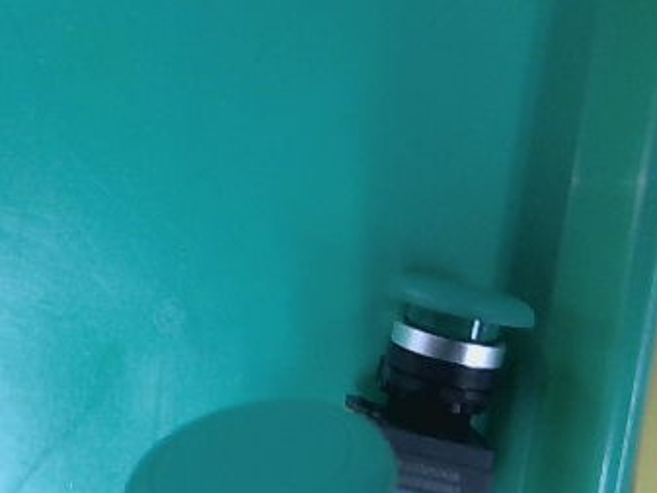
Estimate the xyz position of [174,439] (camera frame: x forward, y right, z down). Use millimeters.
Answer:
(135, -23, 29)

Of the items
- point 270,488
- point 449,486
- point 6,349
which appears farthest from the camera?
point 6,349

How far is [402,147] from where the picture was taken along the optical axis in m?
0.259

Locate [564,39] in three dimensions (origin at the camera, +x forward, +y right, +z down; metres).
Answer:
(0.263, 0.064, -0.056)

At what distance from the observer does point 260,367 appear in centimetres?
25.6

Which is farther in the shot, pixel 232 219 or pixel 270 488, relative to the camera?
pixel 232 219

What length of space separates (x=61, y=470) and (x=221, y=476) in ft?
0.472

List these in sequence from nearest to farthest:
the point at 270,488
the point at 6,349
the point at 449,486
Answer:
the point at 270,488
the point at 449,486
the point at 6,349

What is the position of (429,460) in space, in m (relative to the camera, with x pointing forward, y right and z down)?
(0.225, 0.025, 0.053)

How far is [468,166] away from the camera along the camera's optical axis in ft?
0.855

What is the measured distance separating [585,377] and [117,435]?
12.9 cm

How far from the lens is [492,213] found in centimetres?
26.1

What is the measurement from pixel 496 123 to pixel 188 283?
96 millimetres

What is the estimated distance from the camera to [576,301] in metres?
0.253

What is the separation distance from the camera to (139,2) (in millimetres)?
252

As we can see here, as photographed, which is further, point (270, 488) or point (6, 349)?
point (6, 349)

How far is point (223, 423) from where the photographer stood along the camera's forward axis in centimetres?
13.8

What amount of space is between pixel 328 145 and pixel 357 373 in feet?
0.212

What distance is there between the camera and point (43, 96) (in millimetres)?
249

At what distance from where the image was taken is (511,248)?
262mm

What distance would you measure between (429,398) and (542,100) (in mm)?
91

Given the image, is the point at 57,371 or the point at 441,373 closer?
the point at 441,373

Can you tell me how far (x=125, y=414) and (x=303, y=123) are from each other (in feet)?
0.315
